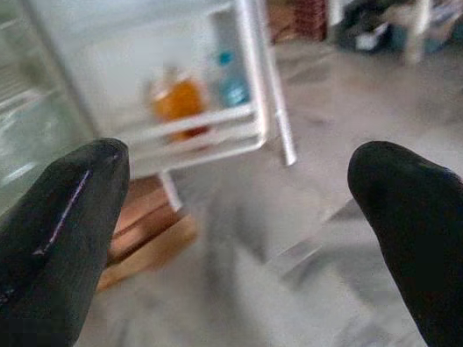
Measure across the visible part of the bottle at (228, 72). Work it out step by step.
Actual size: about 11.7 cm
Endpoints: (223, 53), (237, 105)
Apparent size = sqrt((237 - 223)^2 + (105 - 53)^2) = 54 px
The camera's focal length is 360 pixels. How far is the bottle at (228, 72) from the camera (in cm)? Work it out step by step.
Distance from the camera = focal length * actual size / apparent size = 360 * 11.7 / 54 = 78.0 cm
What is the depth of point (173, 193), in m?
1.02
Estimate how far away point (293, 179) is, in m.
1.14
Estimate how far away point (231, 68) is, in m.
0.77
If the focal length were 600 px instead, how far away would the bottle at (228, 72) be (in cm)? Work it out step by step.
Distance from the camera = focal length * actual size / apparent size = 600 * 11.7 / 54 = 130.0 cm
